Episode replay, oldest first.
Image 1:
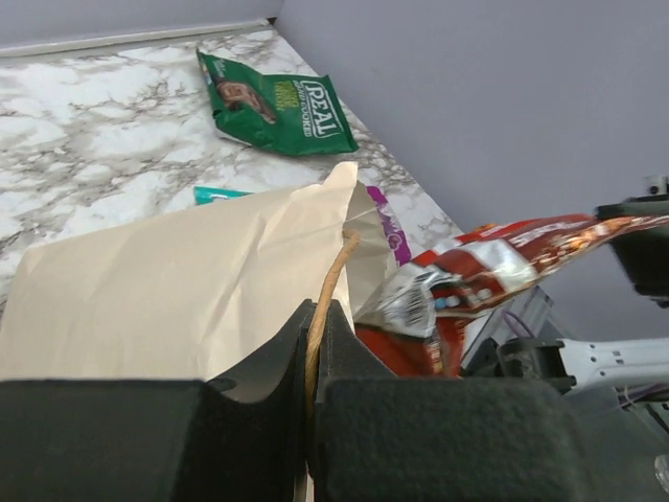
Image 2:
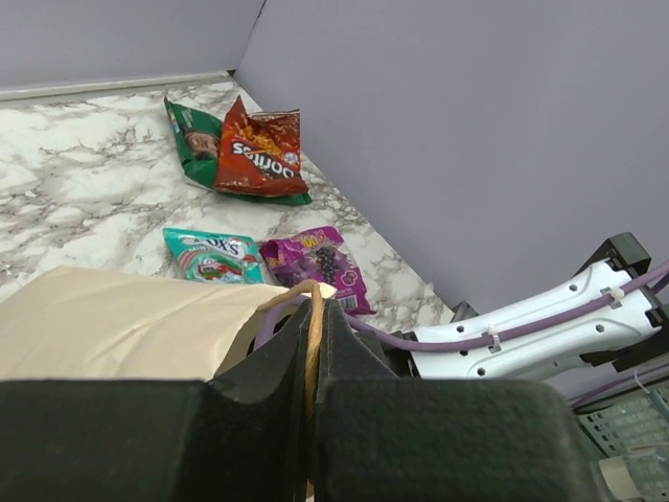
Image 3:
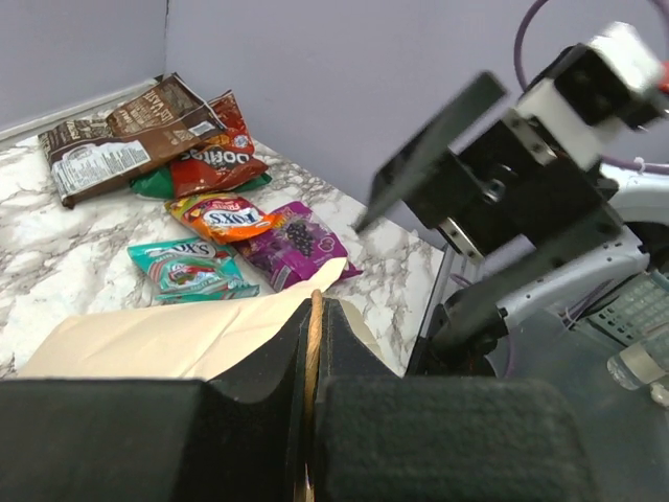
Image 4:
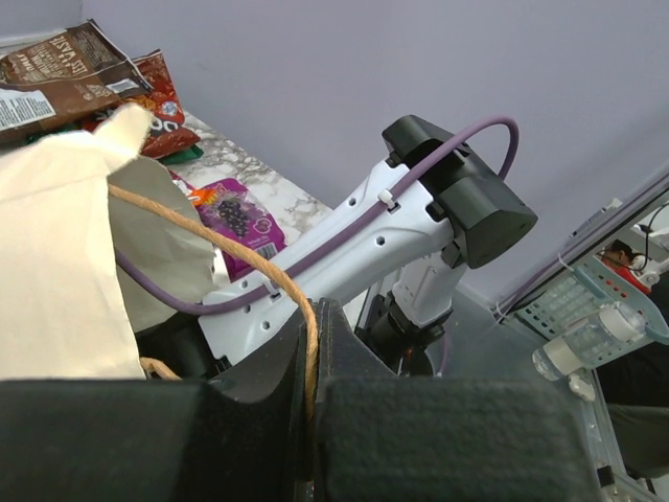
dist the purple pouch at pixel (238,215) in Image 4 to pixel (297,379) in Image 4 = 21 in.
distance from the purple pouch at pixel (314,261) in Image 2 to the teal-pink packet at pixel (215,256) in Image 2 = 6 in.
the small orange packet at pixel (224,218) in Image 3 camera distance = 23 in.
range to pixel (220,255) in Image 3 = 24 in.
